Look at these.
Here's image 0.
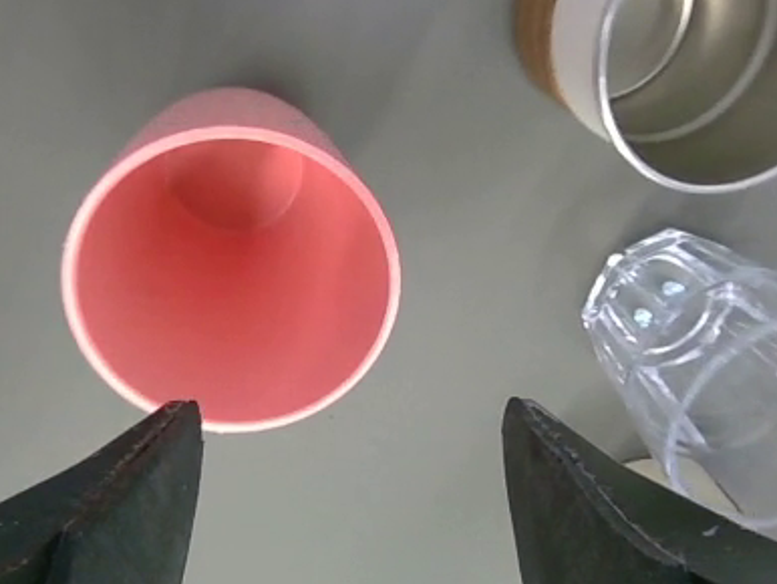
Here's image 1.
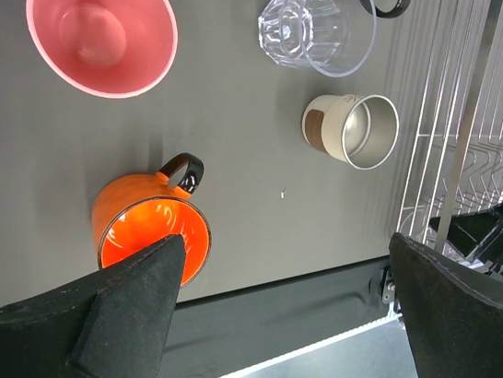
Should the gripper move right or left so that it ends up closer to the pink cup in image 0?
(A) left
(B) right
A
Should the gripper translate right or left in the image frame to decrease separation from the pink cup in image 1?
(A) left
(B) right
A
